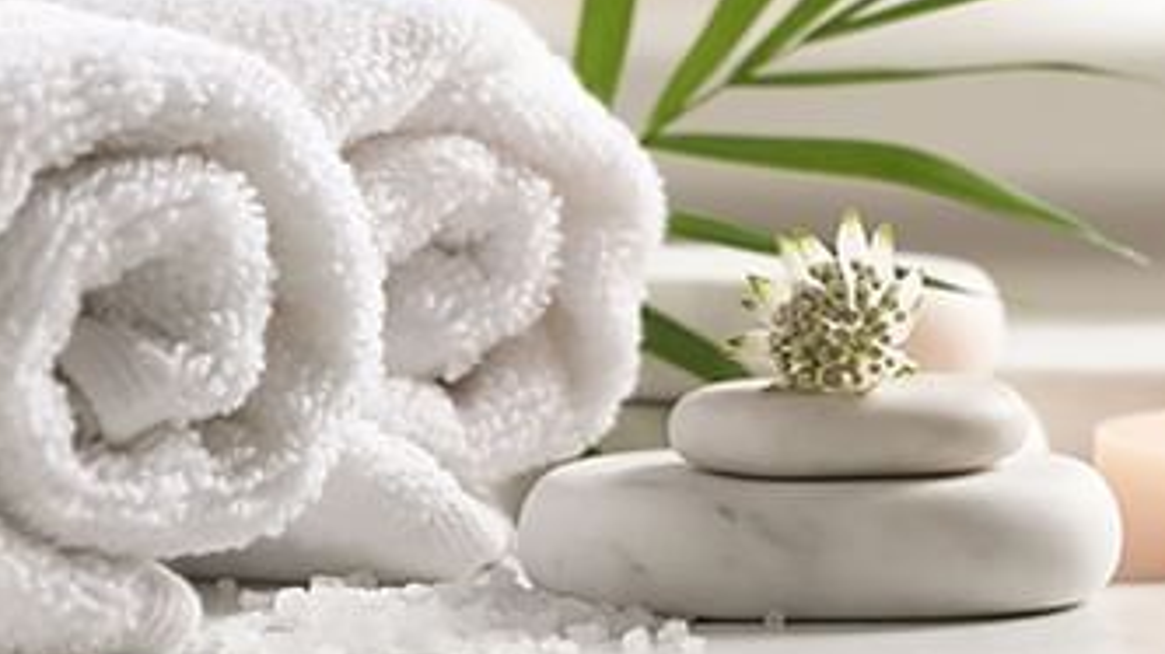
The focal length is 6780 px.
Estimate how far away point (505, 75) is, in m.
1.074
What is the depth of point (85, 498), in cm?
99.1
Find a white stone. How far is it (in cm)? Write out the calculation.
Location: (820, 536)
Edge pixels: (519, 536), (1114, 543)
Apparent size = sqrt((1114 - 519)**2 + (543 - 536)**2) = 595 px
Actual size ~ 9.1 cm
Depth = focal length * actual size / apparent size = 6780 * 9.1 / 595 = 103.7 cm
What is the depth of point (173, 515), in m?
1.002
